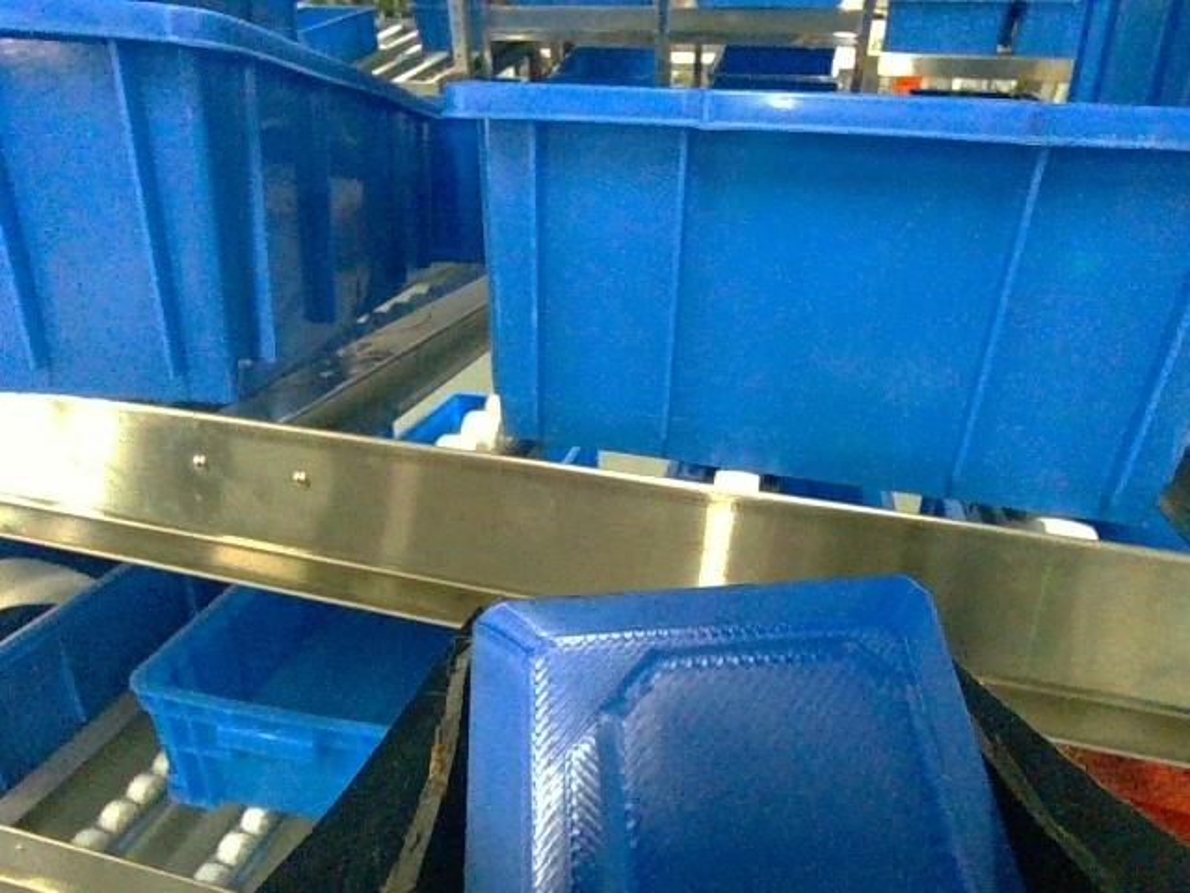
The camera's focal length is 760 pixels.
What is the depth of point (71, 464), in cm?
40.0
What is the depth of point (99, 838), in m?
0.776
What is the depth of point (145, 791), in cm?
81.1
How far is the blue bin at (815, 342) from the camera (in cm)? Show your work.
True size ~ 17.0 cm
Edge pixels: (809, 478), (826, 95)
Size in the image = sqrt((826 - 809)**2 + (478 - 95)**2) = 383 px
Depth = focal length * true size / size in the image = 760 * 17.0 / 383 = 33.7 cm
